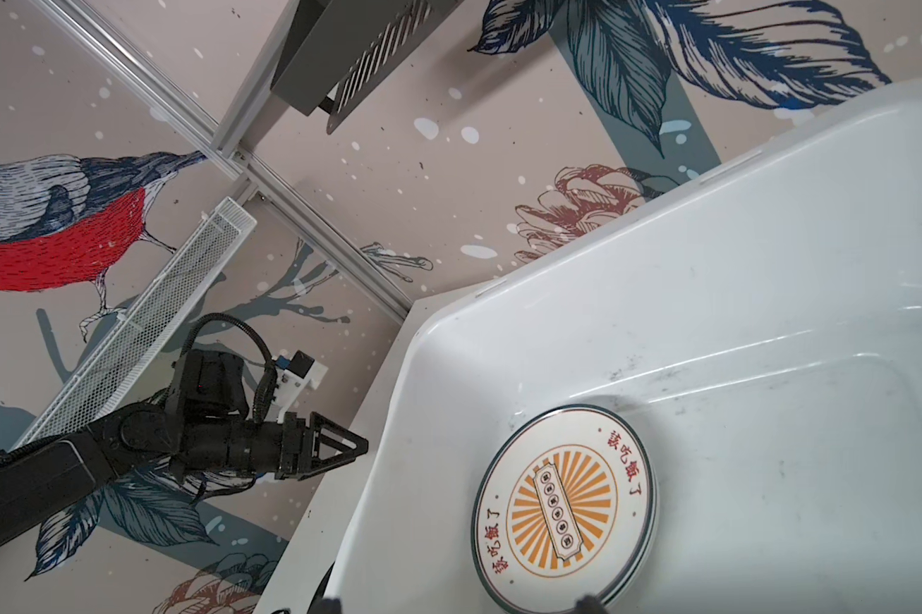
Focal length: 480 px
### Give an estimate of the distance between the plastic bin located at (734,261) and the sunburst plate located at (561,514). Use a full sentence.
The real-world distance between the plastic bin located at (734,261) and the sunburst plate located at (561,514) is approximately 231 millimeters.

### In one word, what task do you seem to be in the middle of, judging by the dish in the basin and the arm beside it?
Dishwashing

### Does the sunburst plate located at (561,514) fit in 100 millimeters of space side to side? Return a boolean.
false

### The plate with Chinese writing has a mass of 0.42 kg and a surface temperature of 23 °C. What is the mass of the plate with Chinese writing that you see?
The plate has a mass of 0.42 kg.

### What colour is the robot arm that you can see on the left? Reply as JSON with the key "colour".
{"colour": "black"}

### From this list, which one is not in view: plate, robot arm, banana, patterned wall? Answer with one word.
Banana

